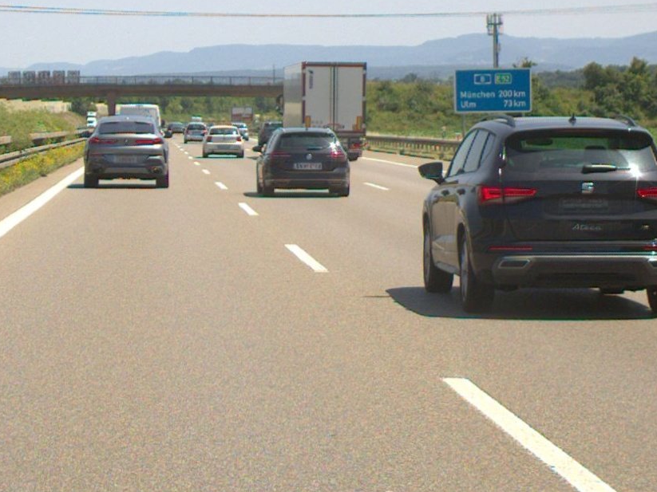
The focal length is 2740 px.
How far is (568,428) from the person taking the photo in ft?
47.2

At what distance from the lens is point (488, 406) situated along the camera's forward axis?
15.5 metres

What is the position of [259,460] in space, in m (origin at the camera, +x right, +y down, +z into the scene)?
(-0.32, 0.99, 12.68)

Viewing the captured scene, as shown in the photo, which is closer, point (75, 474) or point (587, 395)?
point (75, 474)

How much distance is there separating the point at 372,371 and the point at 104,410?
3094 mm

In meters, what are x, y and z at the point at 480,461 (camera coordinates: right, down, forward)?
(0.71, 1.00, 12.94)

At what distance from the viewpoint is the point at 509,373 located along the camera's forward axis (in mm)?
17456

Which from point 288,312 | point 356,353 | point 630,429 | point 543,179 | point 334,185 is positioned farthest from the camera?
point 334,185

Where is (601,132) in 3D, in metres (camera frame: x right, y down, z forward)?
(2.04, -0.85, 20.65)

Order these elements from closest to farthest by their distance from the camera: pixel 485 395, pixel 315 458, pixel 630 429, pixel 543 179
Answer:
pixel 315 458
pixel 630 429
pixel 485 395
pixel 543 179

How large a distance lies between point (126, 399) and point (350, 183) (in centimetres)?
3936

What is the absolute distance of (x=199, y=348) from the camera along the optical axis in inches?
757

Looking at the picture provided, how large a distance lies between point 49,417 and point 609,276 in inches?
255

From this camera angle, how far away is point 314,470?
12.4 metres

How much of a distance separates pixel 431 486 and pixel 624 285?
8.18 meters

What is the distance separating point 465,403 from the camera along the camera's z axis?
51.2ft

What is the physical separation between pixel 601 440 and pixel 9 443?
2963 mm

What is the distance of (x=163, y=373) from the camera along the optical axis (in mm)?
17170

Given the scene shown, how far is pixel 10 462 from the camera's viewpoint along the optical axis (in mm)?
12488

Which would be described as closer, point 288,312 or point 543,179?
point 543,179

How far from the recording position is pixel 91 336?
20062 millimetres

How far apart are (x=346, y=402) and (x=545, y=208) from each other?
487 centimetres

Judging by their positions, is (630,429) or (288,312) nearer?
(630,429)
